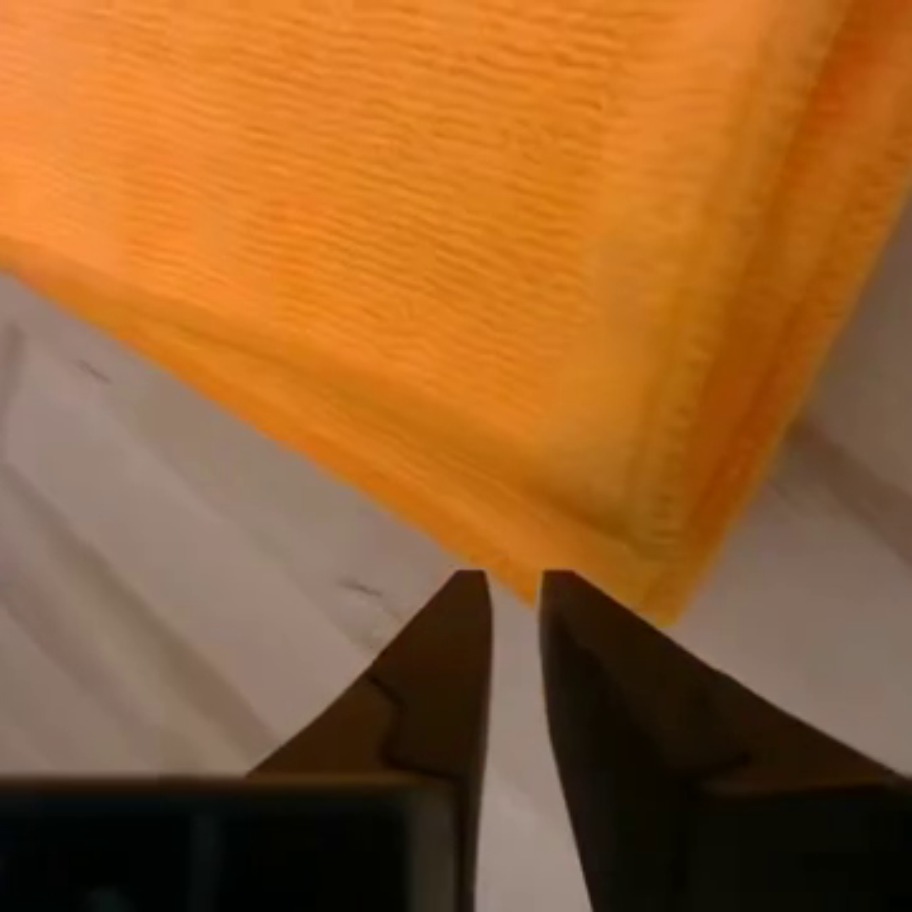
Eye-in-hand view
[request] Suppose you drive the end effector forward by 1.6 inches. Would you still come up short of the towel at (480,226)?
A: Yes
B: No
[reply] B
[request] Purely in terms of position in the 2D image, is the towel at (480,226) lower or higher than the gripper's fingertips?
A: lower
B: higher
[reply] B
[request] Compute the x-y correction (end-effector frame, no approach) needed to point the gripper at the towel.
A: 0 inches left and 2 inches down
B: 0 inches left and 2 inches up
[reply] B
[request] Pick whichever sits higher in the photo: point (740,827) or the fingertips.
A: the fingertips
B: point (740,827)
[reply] A
